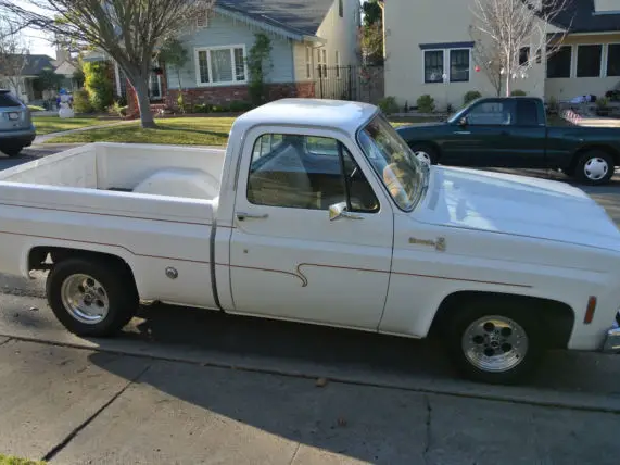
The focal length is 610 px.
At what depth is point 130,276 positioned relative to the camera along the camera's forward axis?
185 inches

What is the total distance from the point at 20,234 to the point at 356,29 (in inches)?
1481

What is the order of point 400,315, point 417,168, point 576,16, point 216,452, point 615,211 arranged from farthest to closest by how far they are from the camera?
point 576,16
point 615,211
point 417,168
point 400,315
point 216,452

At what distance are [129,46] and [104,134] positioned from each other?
272 centimetres

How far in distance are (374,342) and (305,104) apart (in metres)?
1.95

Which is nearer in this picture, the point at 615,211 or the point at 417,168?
the point at 417,168

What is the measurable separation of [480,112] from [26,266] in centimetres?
897

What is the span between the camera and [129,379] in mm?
4239

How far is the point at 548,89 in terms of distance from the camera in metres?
24.3

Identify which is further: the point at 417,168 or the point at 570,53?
the point at 570,53

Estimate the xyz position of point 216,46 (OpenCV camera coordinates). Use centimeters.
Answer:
(-399, -795, 2593)

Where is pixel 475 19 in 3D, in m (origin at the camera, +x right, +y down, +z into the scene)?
(6.15, -7.95, 22.64)

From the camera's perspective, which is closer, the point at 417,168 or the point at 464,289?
the point at 464,289

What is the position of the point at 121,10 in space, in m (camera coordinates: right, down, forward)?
(-5.34, -6.28, 17.16)

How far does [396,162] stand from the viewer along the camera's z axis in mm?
4470

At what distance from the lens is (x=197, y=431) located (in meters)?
3.63

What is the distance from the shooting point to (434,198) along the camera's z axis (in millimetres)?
4420

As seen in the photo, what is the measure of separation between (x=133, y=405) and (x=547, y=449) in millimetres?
2538

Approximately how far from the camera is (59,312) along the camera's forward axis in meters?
4.80

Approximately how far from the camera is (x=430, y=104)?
2326 cm

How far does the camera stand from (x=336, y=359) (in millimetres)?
4571

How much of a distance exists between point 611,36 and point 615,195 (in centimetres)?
1618

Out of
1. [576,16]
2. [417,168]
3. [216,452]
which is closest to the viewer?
[216,452]
